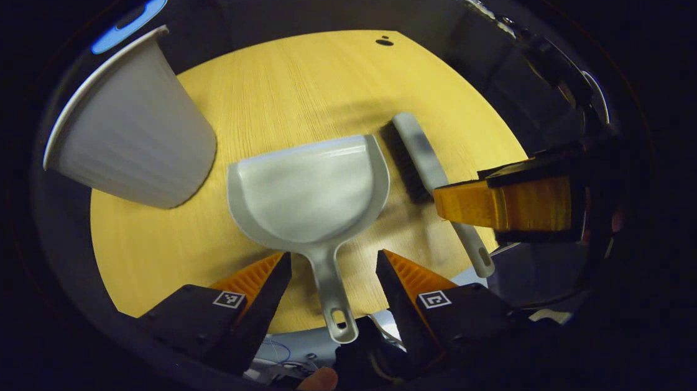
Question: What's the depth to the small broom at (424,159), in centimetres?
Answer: 19.9

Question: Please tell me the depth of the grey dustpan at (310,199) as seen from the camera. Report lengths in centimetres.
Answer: 21.7

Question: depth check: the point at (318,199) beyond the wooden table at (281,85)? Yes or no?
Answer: No

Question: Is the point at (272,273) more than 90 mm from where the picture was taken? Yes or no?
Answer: Yes

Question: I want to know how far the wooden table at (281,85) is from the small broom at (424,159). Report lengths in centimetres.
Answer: 25.8

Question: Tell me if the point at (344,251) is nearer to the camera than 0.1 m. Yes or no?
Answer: No

